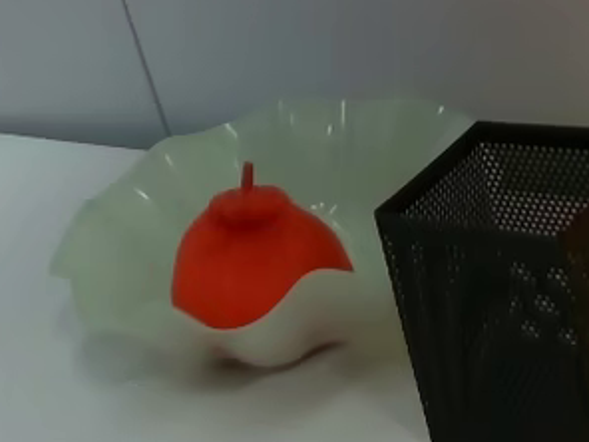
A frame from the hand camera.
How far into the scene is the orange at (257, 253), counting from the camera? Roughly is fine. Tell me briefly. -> Measured from the camera, the orange at (257, 253) is 54 cm away.
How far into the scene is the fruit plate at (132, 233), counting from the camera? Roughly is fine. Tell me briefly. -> Measured from the camera, the fruit plate at (132, 233) is 63 cm away.
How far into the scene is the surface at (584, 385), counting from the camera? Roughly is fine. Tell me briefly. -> Measured from the camera, the surface at (584, 385) is 41 cm away.
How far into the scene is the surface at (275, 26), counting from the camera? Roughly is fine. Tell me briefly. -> Measured from the camera, the surface at (275, 26) is 72 cm away.
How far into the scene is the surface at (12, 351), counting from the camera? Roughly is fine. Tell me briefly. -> Measured from the camera, the surface at (12, 351) is 63 cm away.
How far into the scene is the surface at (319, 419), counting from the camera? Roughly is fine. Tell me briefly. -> Measured from the camera, the surface at (319, 419) is 51 cm away.
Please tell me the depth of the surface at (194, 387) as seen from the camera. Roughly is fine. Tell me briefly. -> The distance from the camera to the surface at (194, 387) is 55 cm.
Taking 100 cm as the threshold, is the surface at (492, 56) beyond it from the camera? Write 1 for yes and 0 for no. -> 0
